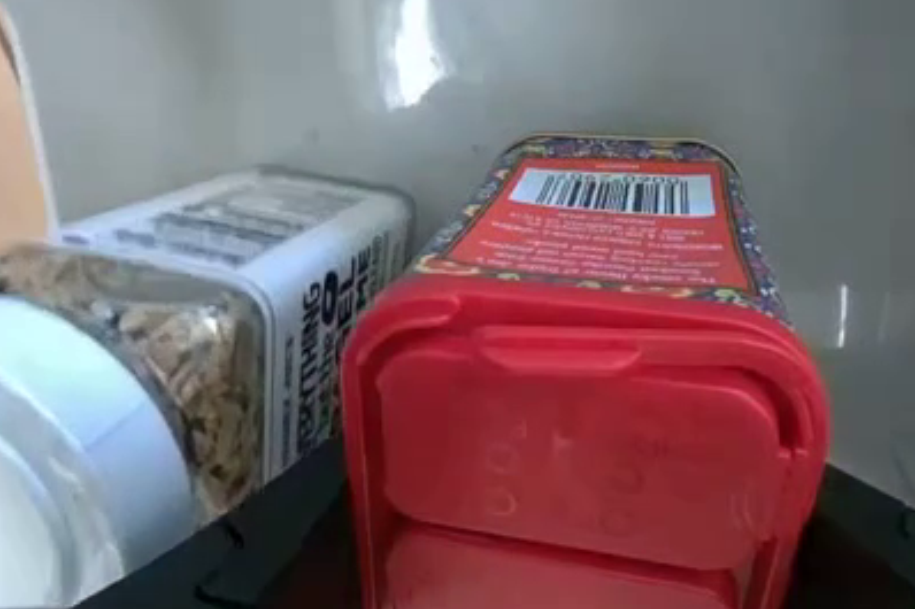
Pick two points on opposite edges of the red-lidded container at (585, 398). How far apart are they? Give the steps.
Real size ≈ 4.6 cm
Opposite edges: (348, 443), (826, 443)
Apparent size = 826 - 348 = 478 px
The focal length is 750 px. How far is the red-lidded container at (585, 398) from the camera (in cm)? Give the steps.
Depth = focal length · real size / apparent size = 750 · 4.6 / 478 = 7.2 cm
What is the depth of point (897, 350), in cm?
15.4
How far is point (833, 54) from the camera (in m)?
0.139
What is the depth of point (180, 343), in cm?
9.0
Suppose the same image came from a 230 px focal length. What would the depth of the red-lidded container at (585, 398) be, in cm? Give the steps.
Depth = focal length · real size / apparent size = 230 · 4.6 / 478 = 2.2 cm
